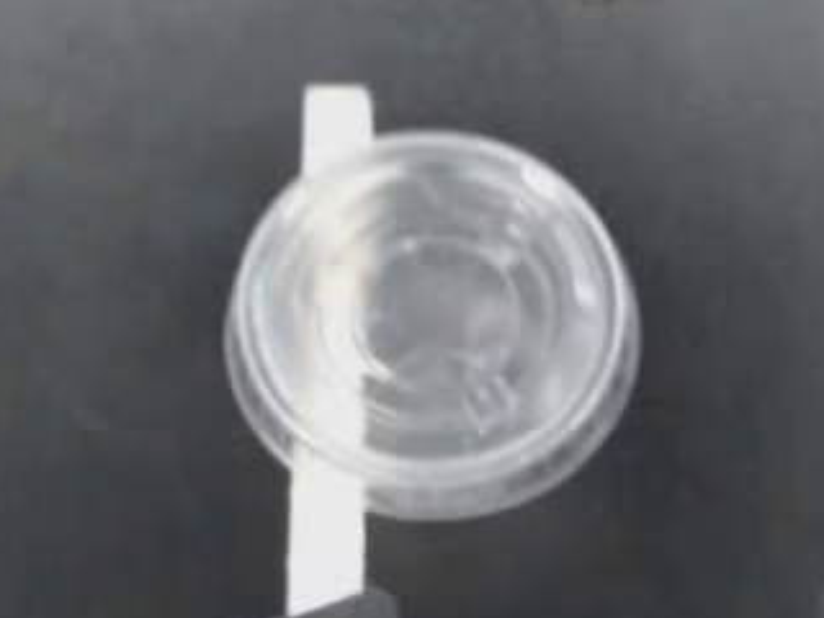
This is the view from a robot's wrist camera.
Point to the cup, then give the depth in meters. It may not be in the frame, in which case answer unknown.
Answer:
431,325, 0.21m
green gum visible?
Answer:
nope
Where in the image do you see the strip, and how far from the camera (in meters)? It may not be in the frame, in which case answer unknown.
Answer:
333,490, 0.21m
